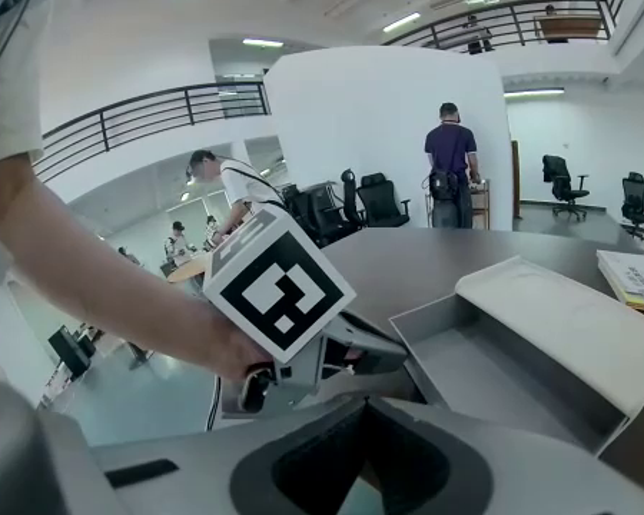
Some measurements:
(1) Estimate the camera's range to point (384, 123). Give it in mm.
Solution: About 2579 mm
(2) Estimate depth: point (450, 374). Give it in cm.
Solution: About 20.1 cm
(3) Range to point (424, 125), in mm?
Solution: About 2230 mm
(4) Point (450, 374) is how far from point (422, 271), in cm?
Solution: About 32.1 cm
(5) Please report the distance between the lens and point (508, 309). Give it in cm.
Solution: About 17.9 cm
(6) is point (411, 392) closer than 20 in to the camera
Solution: Yes
